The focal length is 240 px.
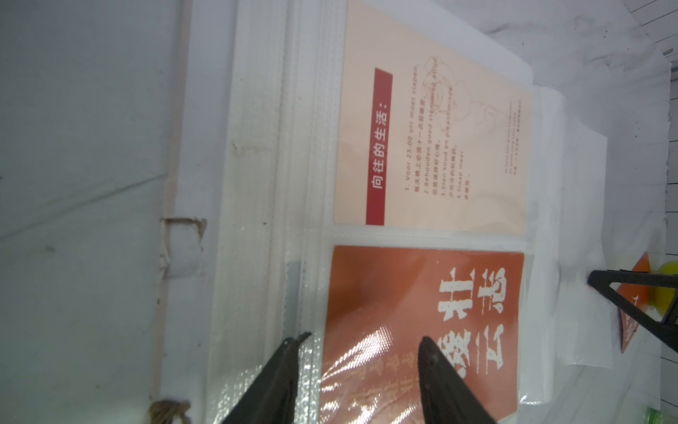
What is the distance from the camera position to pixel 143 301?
0.087 m

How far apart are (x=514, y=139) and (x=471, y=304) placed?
0.353 feet

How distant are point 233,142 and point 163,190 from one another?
0.100ft

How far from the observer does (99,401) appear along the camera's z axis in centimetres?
8.2

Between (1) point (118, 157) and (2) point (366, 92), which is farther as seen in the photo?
(2) point (366, 92)

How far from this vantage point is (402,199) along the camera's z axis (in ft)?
0.399

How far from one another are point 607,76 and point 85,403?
0.496m

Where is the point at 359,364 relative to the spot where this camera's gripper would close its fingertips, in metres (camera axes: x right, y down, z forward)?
(0.005, 0.020, 0.022)

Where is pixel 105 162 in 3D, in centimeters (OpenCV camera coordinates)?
(-8.4, -1.6, 8.2)

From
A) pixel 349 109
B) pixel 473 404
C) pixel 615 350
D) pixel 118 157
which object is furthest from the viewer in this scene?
pixel 615 350

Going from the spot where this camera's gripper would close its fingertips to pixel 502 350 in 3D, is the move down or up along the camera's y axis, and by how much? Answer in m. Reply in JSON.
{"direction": "down", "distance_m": 0.037}

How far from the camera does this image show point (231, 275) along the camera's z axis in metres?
0.096

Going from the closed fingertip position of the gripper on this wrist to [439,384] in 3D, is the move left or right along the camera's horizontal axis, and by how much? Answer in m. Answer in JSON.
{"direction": "right", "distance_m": 0.026}

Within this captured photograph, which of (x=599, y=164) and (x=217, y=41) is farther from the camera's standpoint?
(x=599, y=164)

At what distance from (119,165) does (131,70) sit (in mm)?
32

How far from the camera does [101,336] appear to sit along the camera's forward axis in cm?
8.2

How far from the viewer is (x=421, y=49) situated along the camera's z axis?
0.410 feet

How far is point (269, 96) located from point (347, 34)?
0.045 m

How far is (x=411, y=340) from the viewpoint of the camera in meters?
0.129

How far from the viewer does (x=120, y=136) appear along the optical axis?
8.3cm

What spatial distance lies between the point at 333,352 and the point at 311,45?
0.130 m

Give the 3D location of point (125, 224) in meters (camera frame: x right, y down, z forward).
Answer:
(-0.080, 0.004, 0.084)

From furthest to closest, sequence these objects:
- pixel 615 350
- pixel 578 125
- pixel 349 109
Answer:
pixel 615 350, pixel 578 125, pixel 349 109

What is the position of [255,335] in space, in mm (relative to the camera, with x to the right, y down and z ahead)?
(-39, 48, 99)

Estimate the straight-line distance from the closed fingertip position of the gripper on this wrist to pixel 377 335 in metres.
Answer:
0.031

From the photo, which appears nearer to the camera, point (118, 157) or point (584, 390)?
point (118, 157)

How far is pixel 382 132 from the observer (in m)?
0.116
